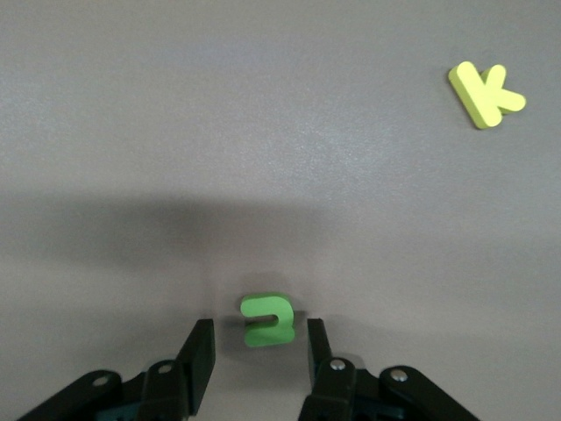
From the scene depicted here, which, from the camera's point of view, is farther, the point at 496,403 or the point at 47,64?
the point at 496,403

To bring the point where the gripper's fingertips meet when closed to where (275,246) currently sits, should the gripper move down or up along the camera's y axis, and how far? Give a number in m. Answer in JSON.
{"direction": "up", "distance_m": 0.044}

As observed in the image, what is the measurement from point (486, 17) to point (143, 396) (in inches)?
8.32

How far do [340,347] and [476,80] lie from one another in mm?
142

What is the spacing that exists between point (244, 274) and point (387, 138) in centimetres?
9.4

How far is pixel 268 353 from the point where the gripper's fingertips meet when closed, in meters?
0.010

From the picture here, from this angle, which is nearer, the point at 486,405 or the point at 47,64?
the point at 47,64

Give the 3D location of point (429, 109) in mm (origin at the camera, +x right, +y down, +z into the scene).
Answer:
(71, -49, 162)

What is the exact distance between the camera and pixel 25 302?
0.514 ft

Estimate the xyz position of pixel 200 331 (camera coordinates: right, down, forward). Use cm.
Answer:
(-3.5, 5.1, 14.3)

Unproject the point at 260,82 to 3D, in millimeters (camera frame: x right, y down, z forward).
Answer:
(-10, -60, 157)

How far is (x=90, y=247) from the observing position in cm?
15.7

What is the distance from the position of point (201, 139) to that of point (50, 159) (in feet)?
0.226

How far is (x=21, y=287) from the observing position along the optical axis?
0.156m

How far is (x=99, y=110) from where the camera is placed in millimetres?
153

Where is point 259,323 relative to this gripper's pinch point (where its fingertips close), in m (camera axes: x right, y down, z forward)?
(0.000, -0.006, -0.001)

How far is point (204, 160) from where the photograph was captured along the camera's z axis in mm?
157

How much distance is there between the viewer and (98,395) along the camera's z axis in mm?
100

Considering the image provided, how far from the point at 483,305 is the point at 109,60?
215 millimetres

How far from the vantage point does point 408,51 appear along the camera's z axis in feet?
0.524

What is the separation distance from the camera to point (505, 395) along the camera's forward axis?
0.174 meters

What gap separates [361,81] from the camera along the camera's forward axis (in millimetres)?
159

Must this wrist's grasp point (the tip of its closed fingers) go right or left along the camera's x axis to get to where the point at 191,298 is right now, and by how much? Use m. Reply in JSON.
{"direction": "left", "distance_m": 0.032}

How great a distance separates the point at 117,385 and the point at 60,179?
3.85 inches
